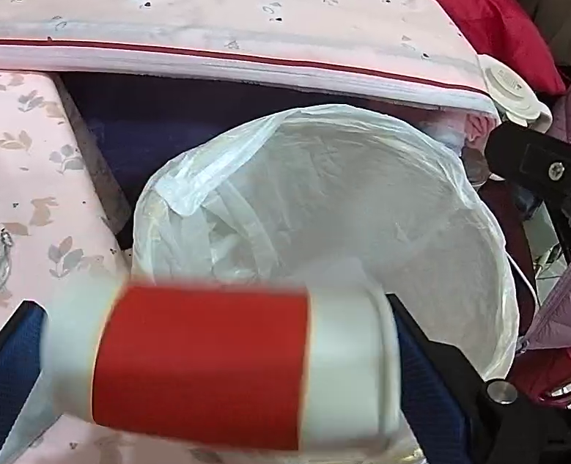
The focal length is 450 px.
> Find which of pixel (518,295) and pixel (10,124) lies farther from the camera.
Pixel (518,295).
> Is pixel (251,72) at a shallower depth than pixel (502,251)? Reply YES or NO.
NO.
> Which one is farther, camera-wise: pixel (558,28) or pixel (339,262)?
Pixel (558,28).
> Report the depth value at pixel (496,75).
Roughly 59.9 centimeters.
